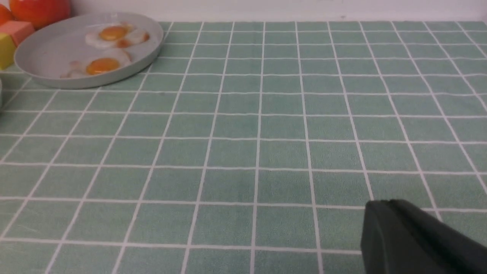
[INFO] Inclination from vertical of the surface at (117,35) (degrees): 83
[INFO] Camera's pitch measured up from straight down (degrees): 48
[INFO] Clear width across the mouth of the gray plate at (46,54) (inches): 6.8
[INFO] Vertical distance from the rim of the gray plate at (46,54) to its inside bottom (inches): 0.6
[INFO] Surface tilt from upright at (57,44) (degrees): 84
